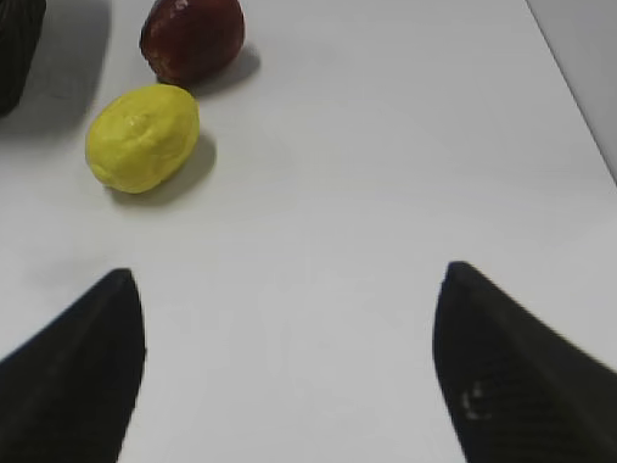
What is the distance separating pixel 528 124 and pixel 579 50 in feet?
0.272

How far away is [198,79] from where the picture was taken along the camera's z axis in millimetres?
465

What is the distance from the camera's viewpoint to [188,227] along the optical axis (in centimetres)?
39.5

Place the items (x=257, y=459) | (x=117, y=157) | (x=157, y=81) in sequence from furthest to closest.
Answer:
(x=157, y=81) → (x=117, y=157) → (x=257, y=459)

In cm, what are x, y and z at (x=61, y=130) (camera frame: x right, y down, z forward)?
(-18.2, -7.4, 43.5)

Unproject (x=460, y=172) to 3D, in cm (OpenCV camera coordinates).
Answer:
(11.1, -4.3, 43.4)

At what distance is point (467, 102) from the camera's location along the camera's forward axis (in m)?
0.476

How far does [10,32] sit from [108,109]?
79mm

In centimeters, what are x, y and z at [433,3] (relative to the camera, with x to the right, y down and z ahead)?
(11.8, -21.5, 55.3)

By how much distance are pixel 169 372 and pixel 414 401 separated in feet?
0.450

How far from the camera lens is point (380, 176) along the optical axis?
1.403 feet

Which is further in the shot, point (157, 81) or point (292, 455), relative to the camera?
point (157, 81)

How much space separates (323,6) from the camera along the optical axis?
1.771 ft

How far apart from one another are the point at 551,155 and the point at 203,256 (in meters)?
0.268

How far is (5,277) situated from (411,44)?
36.6cm

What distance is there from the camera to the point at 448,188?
0.426 m

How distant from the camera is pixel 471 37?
527mm

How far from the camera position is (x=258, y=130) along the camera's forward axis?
44.9 cm

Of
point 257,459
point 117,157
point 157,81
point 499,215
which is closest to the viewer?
point 257,459

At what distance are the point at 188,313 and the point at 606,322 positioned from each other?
0.254m

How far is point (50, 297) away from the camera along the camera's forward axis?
36.0 cm

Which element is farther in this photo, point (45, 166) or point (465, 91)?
point (465, 91)

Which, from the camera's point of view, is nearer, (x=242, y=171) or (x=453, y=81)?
(x=242, y=171)
